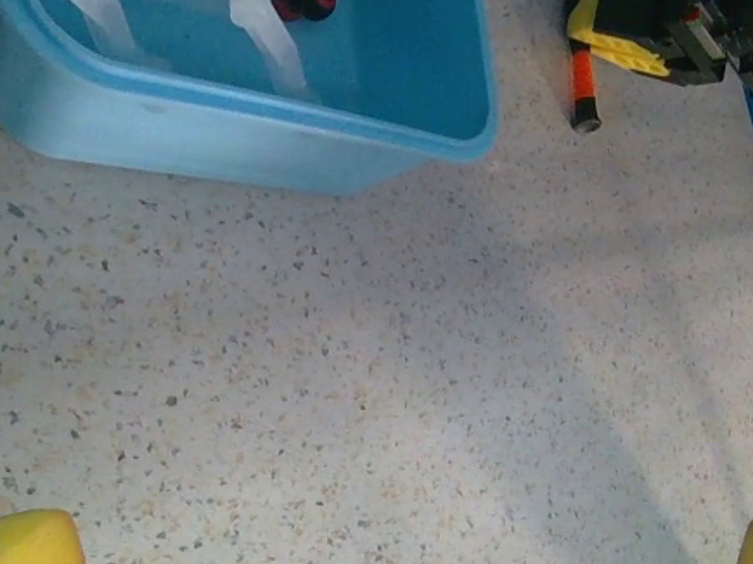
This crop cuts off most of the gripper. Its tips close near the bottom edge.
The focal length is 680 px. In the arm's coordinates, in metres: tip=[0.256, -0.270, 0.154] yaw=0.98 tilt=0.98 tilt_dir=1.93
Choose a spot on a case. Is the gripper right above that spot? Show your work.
Case: pixel (364, 80)
Going straight down, the gripper lands at: (94, 514)
Error right in the image ≈ 0.085 m
Error up in the image ≈ 0.176 m
Image right, in the arm's axes = (cos(yaw), sin(yaw)) = (cos(0.98), sin(0.98)) = (0.557, 0.830)
Image up, in the arm's axes = (-sin(yaw), cos(yaw)) = (-0.830, 0.557)
Move = error right × image right + error up × image up = 0.085 × (0.557, 0.830) + 0.176 × (-0.830, 0.557) = (-0.099, 0.169) m
Target = tip + move = (0.256, -0.270) + (-0.099, 0.169) = (0.157, -0.101) m
Length of the move = √((-0.099)² + 0.169²) = 0.196 m
Lined up (within 0.02 m)? 0.196 ≥ 0.02, so no
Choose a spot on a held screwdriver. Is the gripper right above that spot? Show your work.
Held screwdriver: pixel (582, 71)
Going straight down, the gripper lands at: (94, 514)
Error right in the image ≈ 0.240 m
Error up in the image ≈ 0.247 m
Image right, in the arm's axes = (cos(yaw), sin(yaw)) = (cos(0.98), sin(0.98)) = (0.557, 0.830)
Image up, in the arm's axes = (-sin(yaw), cos(yaw)) = (-0.830, 0.557)
Move = error right × image right + error up × image up = 0.240 × (0.557, 0.830) + 0.247 × (-0.830, 0.557) = (-0.071, 0.337) m
Target = tip + move = (0.256, -0.270) + (-0.071, 0.337) = (0.185, 0.067) m
Length of the move = √((-0.071)² + 0.337²) = 0.344 m
Lined up (within 0.02 m)? 0.344 ≥ 0.02, so no
